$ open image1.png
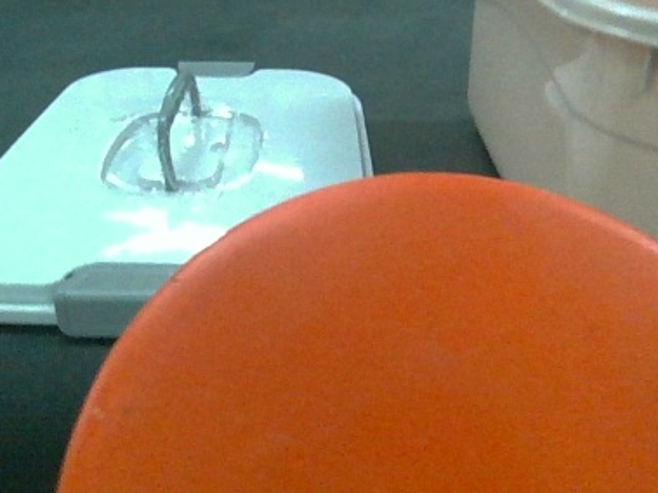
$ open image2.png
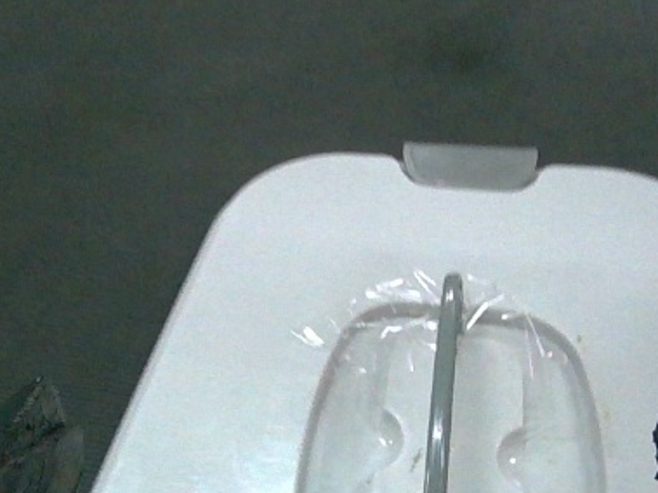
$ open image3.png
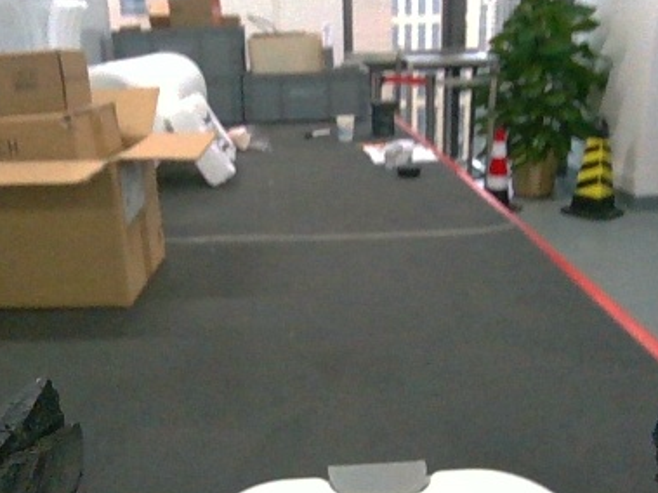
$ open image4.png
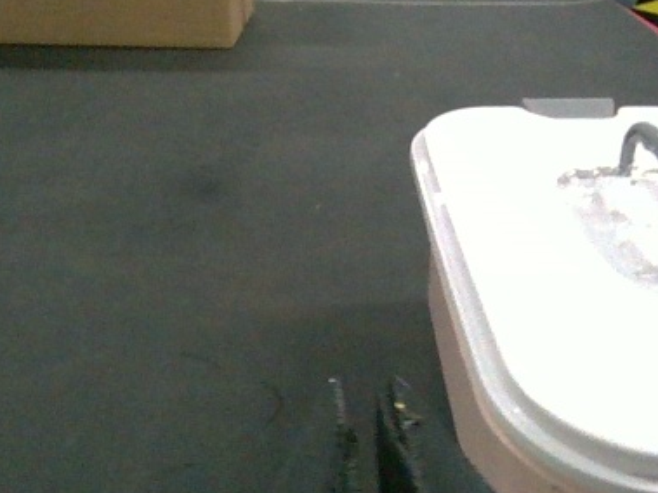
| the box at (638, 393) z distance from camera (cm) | 26 |
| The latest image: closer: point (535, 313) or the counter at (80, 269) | point (535, 313) |
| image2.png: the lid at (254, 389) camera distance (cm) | 26 |
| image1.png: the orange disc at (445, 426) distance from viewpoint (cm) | 7 |
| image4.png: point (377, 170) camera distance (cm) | 79 |
